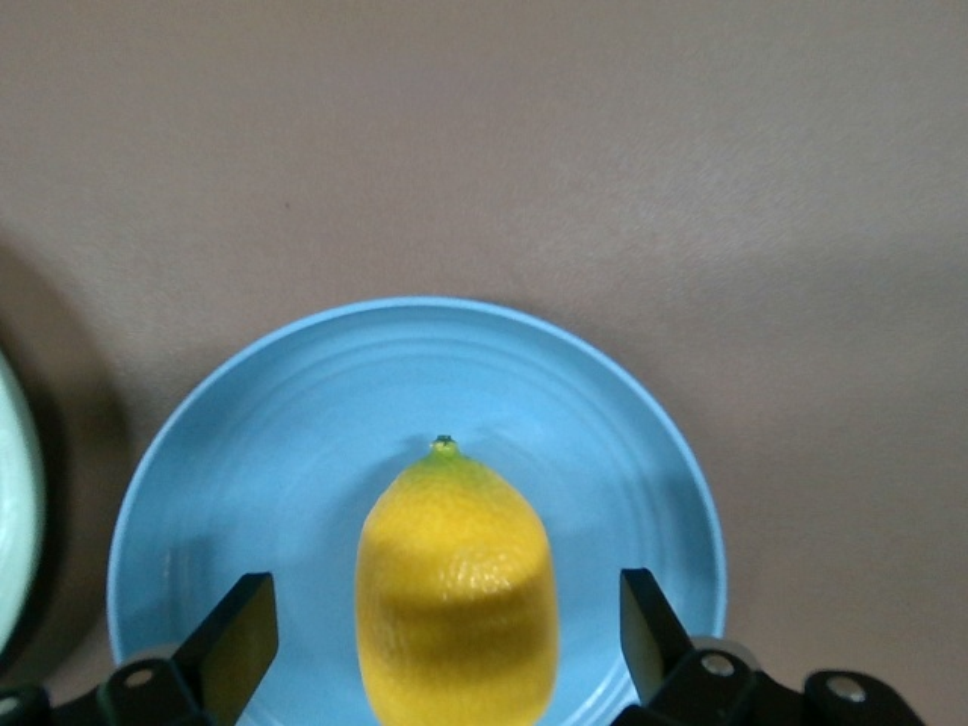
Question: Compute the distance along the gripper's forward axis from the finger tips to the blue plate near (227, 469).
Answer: 2.4 centimetres

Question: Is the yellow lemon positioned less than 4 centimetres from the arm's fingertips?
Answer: Yes

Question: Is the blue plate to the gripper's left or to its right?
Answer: Left

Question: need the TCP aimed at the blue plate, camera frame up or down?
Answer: Up

